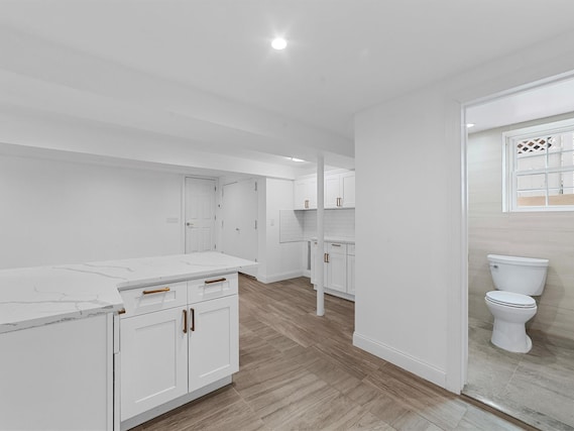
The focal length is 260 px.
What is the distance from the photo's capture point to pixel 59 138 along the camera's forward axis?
287 cm

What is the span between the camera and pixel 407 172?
2.22 m

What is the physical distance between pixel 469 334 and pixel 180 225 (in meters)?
4.84

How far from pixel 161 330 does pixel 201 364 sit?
1.29 ft

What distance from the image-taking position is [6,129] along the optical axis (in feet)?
8.45

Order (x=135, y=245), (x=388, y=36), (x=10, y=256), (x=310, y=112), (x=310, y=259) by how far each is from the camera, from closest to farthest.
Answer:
(x=388, y=36), (x=310, y=112), (x=10, y=256), (x=135, y=245), (x=310, y=259)

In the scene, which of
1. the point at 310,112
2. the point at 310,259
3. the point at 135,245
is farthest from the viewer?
the point at 310,259

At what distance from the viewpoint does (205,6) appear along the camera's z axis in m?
1.30

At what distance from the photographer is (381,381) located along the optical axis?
6.75ft

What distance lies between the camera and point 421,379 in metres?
2.08

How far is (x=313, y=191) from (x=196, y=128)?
8.99 feet

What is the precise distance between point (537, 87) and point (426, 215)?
103 centimetres

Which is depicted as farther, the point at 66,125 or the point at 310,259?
the point at 310,259

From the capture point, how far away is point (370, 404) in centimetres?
180

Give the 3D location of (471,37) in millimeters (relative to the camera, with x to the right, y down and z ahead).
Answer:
(1082, -1042, 1552)

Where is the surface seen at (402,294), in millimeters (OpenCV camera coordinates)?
(981, 672, 2248)

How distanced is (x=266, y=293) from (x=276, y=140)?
2614mm

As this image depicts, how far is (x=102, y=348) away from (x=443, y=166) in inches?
91.6

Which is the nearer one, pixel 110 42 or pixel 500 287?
pixel 110 42

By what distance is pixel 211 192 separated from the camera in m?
5.86

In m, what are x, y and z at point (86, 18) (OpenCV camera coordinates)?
(-1.07, -1.05, 1.37)

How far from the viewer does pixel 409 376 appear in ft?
6.91

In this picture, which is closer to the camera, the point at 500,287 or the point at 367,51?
the point at 367,51
